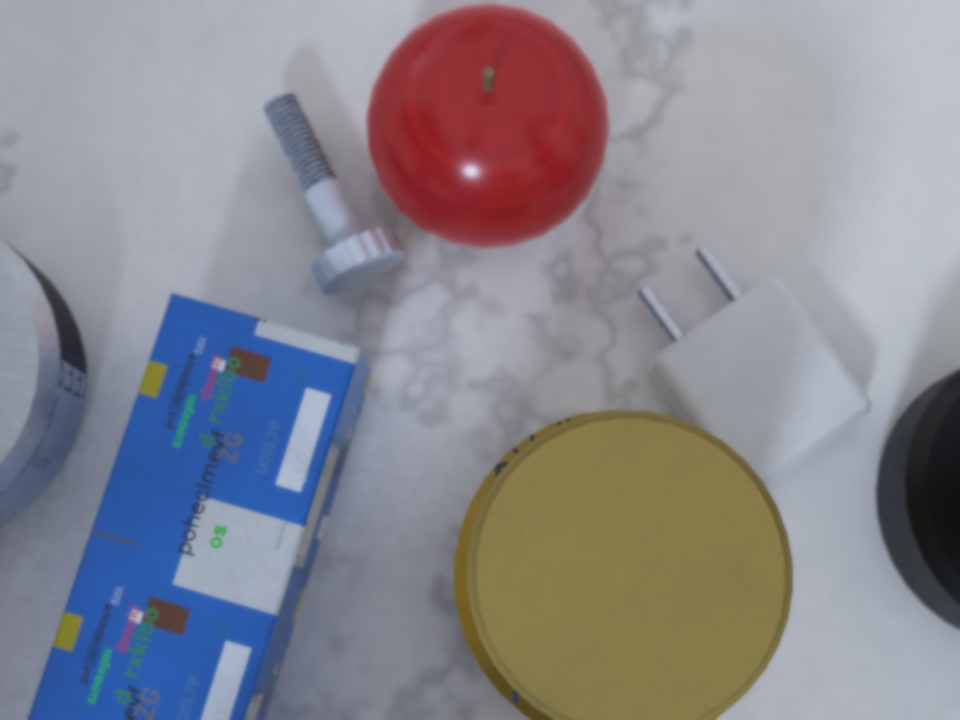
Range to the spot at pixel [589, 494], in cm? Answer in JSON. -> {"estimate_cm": 27.9}
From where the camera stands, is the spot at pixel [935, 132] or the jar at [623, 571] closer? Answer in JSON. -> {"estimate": "jar at [623, 571]"}
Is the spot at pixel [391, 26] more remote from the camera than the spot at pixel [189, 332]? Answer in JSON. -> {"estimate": true}
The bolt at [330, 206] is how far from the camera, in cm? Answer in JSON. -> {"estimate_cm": 38.8}
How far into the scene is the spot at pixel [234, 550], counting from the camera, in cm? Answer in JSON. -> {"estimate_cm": 35.0}
